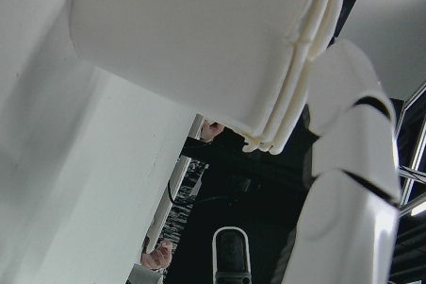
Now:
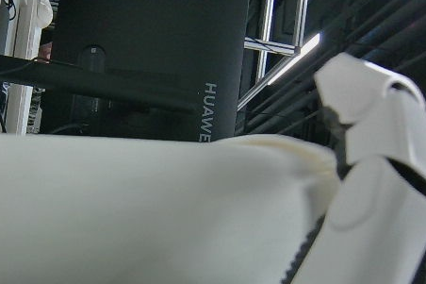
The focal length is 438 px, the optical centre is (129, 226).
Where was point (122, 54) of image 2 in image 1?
hidden
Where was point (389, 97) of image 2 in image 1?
moved
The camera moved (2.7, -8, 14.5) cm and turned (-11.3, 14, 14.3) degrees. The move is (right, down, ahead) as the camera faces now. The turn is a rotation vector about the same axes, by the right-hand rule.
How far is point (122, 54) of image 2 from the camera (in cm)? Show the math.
Match in image 1: hidden, so can't triangulate
Depth ~ 69.9 cm
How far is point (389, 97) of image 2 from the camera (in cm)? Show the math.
Match in image 1: it moved, so can't triangulate
Depth ~ 9.7 cm
